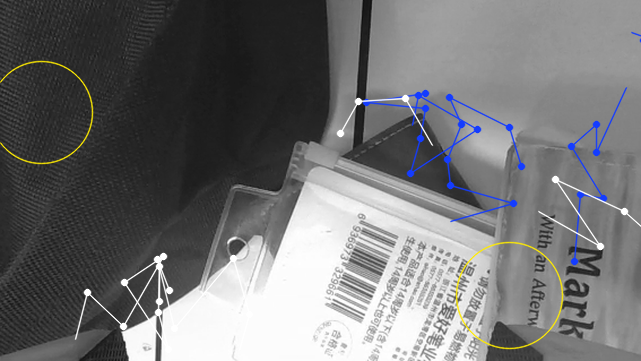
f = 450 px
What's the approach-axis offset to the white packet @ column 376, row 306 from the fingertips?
roughly 0.051 m
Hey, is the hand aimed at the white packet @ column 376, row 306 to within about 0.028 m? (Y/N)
N
